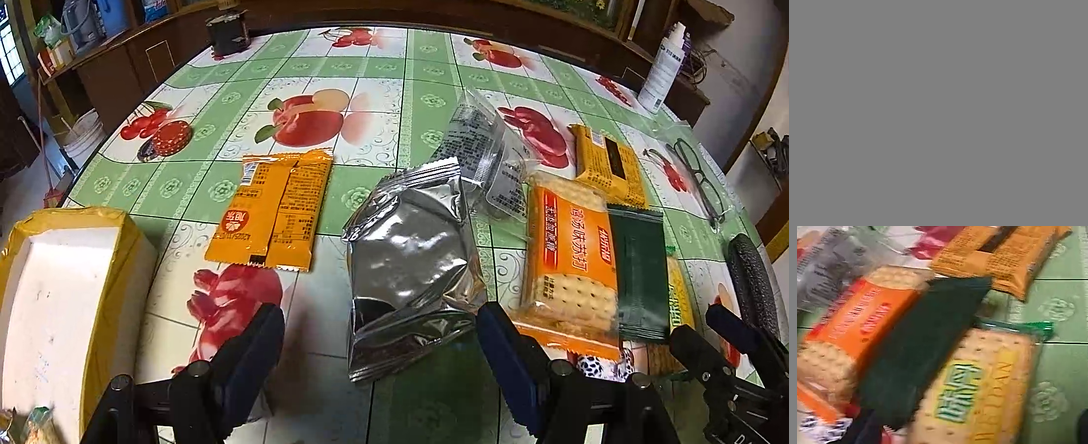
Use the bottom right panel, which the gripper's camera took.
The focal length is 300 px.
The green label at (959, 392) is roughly 0.016 meters across.
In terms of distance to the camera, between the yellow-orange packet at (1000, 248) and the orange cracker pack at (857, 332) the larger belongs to the yellow-orange packet.
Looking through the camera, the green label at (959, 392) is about 0.137 meters away.
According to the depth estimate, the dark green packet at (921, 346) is 0.153 meters from the camera.
